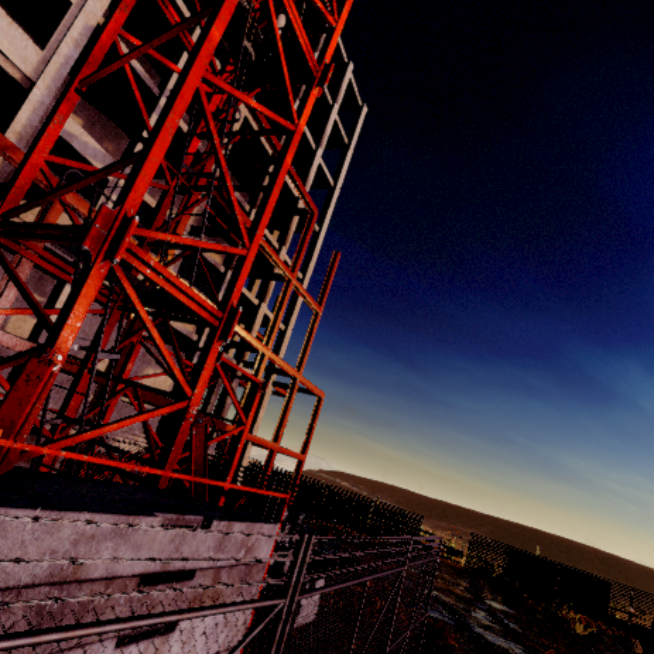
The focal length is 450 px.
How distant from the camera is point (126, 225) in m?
4.76

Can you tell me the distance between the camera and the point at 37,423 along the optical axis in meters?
6.71

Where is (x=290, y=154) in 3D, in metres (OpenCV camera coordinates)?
(-0.67, -2.97, 7.79)

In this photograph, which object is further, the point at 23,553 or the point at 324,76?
the point at 324,76

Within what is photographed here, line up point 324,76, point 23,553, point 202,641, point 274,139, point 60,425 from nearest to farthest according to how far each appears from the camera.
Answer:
point 23,553
point 202,641
point 60,425
point 324,76
point 274,139

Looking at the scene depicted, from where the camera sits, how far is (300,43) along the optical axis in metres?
7.67

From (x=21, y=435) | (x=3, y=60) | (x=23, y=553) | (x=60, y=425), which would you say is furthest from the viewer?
(x=3, y=60)

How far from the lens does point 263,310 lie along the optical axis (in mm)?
27856

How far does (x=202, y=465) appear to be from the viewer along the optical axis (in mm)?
6324

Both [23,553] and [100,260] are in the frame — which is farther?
[100,260]

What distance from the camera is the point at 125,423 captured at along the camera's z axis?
211 inches

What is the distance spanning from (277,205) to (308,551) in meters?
30.5

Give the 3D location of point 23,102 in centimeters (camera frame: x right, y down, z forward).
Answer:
(-960, -707, 1365)

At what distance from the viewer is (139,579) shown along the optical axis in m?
3.95

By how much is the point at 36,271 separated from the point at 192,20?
54.6 feet

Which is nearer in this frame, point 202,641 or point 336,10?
point 202,641

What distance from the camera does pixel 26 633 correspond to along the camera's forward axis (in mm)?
1438

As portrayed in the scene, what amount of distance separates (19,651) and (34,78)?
655 inches

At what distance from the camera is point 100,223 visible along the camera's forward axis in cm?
468

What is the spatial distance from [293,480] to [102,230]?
24532mm

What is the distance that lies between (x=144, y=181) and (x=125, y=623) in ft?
14.9

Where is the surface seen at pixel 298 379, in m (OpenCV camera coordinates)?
(-1.67, 2.91, 24.99)

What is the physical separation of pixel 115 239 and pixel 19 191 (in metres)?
2.45
